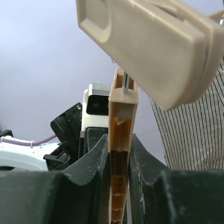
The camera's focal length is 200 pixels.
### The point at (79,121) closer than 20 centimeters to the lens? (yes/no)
No.

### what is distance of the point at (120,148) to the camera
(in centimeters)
10.8 centimeters.

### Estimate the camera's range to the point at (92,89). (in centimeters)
27.4 centimeters.

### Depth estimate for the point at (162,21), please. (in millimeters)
60 millimeters.

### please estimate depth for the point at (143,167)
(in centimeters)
8.3 centimeters.

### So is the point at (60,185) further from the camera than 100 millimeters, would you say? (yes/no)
No.

